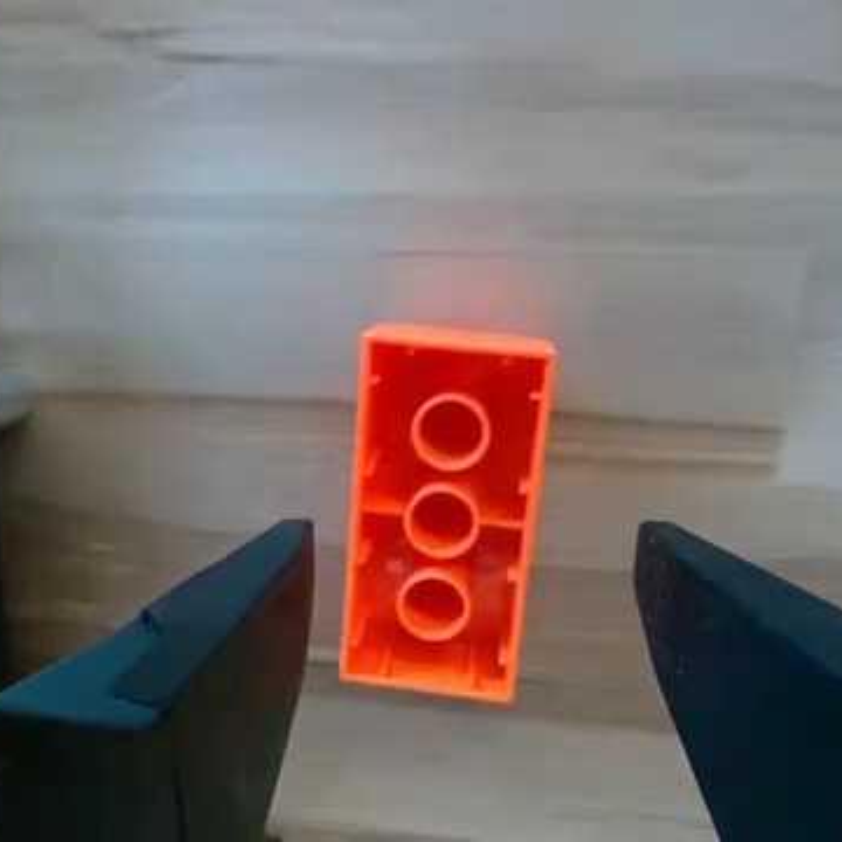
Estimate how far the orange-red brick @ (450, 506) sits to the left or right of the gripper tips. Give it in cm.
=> left: 0.5
